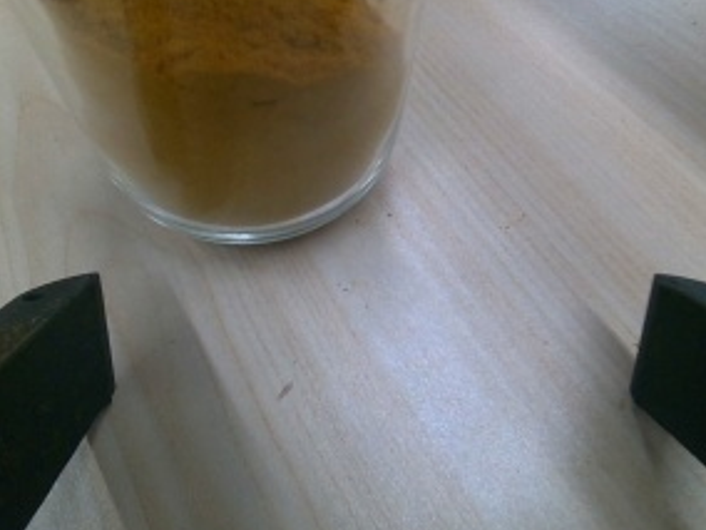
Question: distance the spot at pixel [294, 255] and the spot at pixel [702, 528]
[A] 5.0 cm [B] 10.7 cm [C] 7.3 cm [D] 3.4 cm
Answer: B

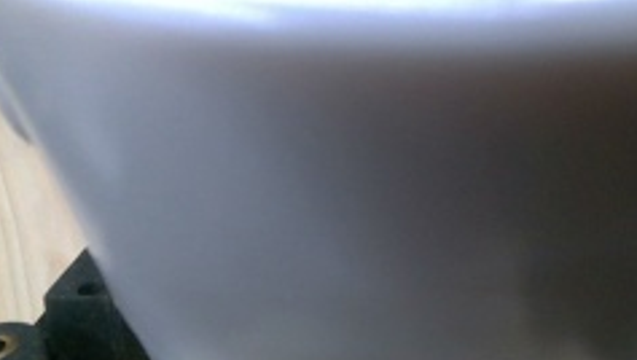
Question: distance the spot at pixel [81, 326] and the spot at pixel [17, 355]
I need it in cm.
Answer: 1.0 cm

